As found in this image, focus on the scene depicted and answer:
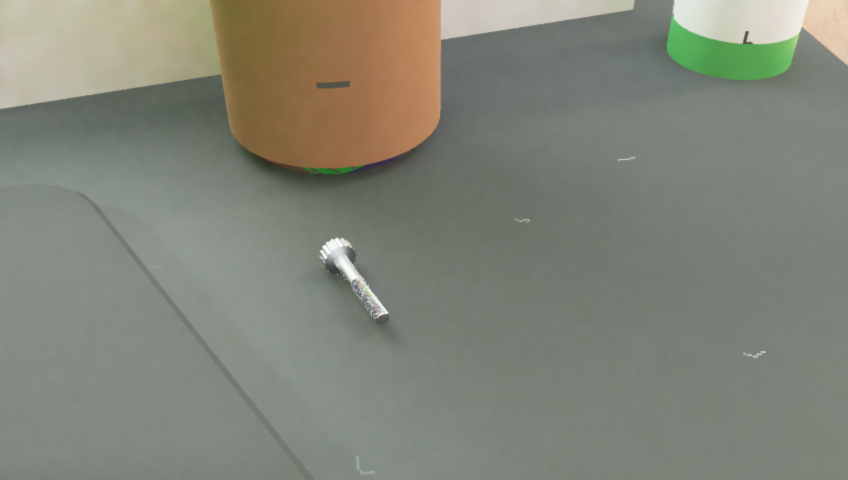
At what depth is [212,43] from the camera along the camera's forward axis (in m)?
0.330

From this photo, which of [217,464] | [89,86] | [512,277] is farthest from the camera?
[89,86]

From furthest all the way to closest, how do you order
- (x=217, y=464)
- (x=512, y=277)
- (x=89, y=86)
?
(x=89, y=86), (x=512, y=277), (x=217, y=464)

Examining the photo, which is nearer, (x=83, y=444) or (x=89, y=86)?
(x=83, y=444)

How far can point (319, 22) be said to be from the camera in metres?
0.241

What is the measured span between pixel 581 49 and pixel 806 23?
59.4 cm

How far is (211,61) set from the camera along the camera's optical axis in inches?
13.13

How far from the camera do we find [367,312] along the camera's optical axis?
22.5 centimetres

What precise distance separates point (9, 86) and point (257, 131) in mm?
110

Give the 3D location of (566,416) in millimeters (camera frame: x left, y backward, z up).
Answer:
(-33, -196, -41)

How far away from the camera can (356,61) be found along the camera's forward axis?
0.821 ft

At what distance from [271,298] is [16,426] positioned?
71mm

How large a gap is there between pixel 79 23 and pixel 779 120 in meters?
0.256

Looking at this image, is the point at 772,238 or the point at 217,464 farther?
the point at 772,238

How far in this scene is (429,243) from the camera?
249 millimetres

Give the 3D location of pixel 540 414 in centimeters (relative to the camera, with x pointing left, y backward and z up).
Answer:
(-2.7, -19.7, -4.0)

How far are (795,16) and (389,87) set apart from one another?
6.59 inches

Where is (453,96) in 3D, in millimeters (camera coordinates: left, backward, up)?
(-11, -322, 54)

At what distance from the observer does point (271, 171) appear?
0.920ft

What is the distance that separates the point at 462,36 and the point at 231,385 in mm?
221

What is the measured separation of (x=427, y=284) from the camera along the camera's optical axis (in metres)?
0.234

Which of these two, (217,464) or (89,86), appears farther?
(89,86)

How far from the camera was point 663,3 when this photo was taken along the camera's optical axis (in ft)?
1.295
